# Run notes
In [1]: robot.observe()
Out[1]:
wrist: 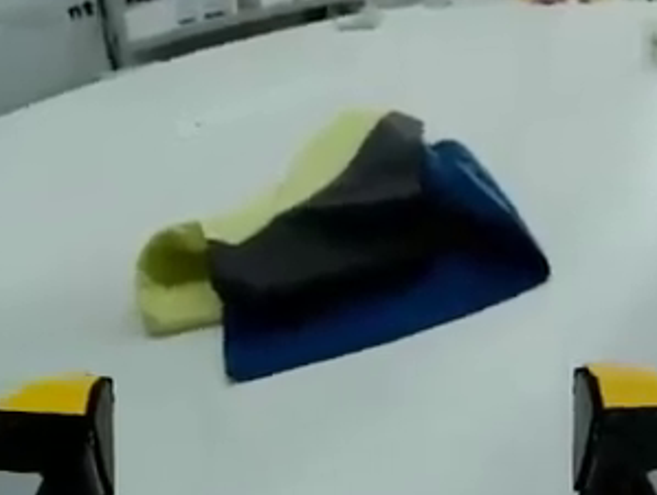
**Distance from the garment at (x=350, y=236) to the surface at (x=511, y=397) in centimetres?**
14.2 cm

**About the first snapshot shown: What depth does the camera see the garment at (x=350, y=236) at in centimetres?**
30.0 cm

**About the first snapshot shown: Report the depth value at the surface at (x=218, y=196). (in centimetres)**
43.1 cm

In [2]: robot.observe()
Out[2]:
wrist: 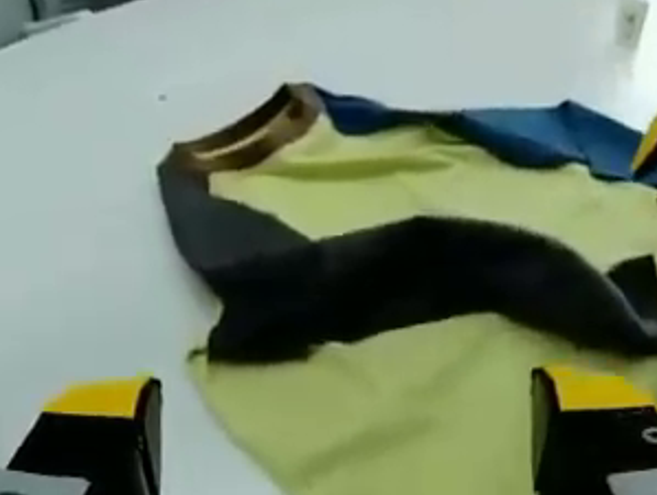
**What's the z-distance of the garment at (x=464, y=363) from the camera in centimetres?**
24.4 cm

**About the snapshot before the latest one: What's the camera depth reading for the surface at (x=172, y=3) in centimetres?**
224.0 cm

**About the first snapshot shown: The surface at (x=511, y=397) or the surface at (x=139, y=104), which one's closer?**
The surface at (x=511, y=397)

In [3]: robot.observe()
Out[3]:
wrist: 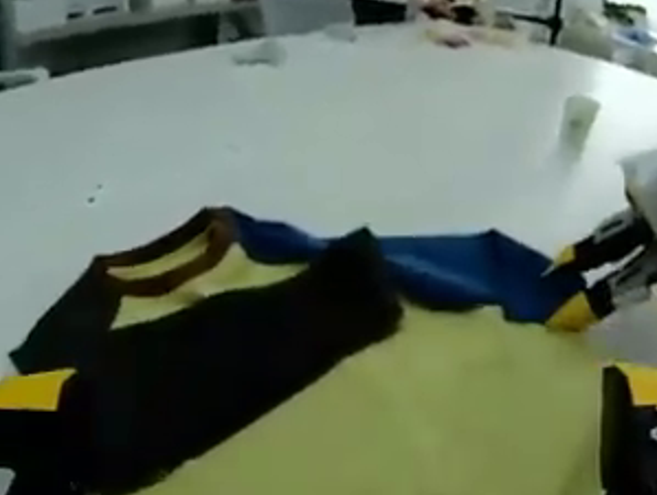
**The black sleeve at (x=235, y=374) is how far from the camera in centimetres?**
32.9 cm

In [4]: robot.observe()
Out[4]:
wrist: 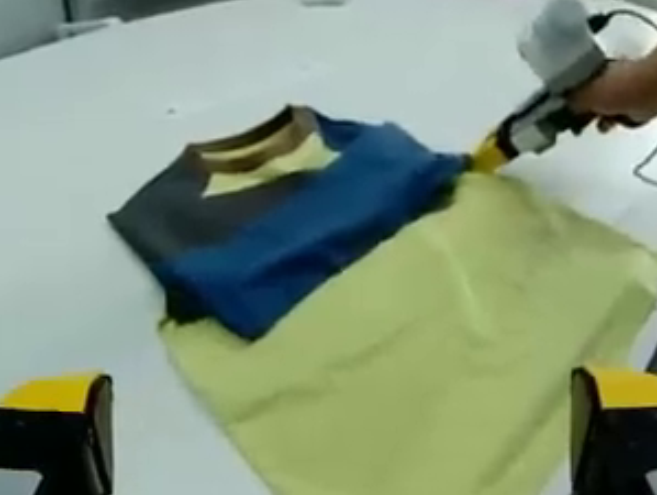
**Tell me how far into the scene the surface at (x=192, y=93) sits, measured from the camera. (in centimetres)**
62.4 cm

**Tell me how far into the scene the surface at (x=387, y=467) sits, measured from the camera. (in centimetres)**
23.9 cm

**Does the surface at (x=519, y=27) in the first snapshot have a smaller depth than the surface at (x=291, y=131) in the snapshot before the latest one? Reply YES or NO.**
NO

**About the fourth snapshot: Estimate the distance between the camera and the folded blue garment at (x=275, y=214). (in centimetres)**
39.8 cm

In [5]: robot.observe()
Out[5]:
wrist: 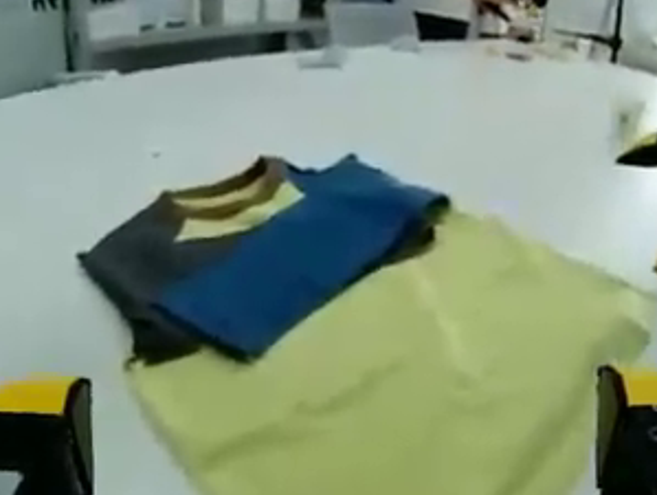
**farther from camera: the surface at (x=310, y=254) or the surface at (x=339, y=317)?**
The surface at (x=310, y=254)

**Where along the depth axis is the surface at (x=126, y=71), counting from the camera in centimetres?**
233.6 cm

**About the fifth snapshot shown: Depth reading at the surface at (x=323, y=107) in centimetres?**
80.8 cm

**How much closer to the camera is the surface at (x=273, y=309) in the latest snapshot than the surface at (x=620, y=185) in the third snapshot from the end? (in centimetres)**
29.5 cm

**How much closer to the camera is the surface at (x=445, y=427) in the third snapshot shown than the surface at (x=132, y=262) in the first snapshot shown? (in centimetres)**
5.5 cm

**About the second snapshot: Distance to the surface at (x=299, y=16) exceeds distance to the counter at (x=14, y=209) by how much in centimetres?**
37.5 cm

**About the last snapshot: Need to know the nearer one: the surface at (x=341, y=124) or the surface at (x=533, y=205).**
The surface at (x=533, y=205)

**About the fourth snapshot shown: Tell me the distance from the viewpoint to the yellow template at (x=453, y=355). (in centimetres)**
29.7 cm

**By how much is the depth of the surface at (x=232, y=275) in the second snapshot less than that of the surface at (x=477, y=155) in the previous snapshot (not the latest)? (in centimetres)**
19.1 cm

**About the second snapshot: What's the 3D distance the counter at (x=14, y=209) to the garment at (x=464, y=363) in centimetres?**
38.6 cm

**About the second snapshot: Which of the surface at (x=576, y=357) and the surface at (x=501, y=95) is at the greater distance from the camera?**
The surface at (x=501, y=95)

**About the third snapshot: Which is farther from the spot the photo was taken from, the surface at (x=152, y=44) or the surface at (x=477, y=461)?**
The surface at (x=152, y=44)

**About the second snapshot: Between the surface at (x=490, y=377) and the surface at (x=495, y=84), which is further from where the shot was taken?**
The surface at (x=495, y=84)

